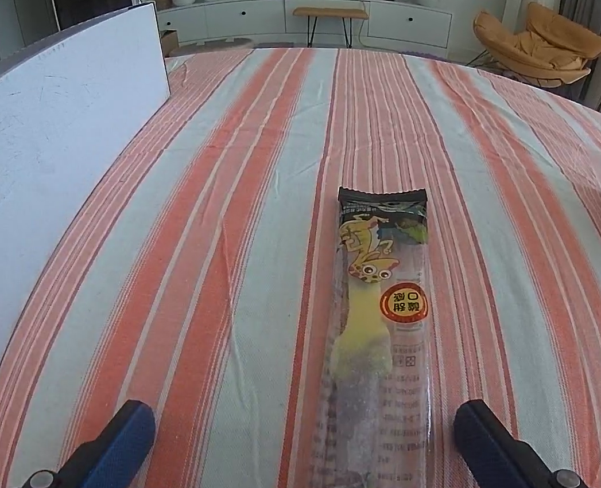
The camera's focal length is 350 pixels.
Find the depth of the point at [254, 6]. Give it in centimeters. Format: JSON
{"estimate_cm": 213.7}
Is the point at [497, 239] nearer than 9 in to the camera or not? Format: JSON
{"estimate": true}
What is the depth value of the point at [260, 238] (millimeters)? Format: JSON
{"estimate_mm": 162}
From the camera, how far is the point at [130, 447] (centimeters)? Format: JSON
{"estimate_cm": 8.0}
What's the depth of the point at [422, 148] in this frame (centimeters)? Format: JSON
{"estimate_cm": 22.4}
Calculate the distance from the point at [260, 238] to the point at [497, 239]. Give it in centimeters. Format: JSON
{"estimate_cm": 11.9}
